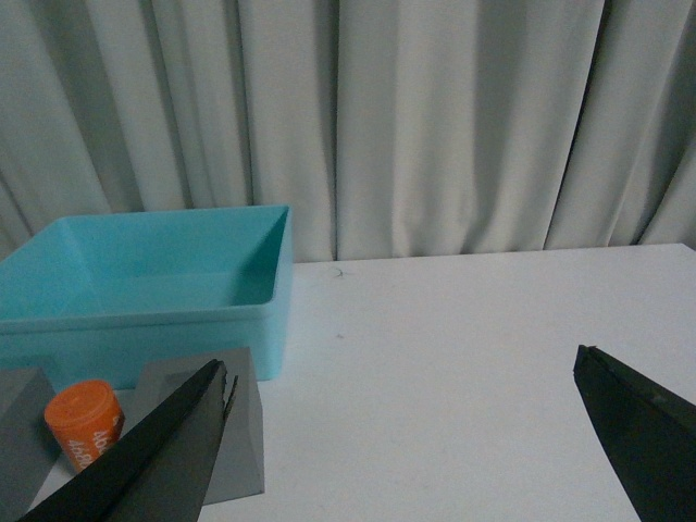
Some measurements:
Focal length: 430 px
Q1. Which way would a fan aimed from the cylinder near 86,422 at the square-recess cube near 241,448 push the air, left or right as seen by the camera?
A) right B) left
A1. A

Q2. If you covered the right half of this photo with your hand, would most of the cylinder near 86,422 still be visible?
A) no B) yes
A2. B

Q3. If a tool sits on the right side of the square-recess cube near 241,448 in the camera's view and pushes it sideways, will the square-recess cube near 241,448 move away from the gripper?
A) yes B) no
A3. A

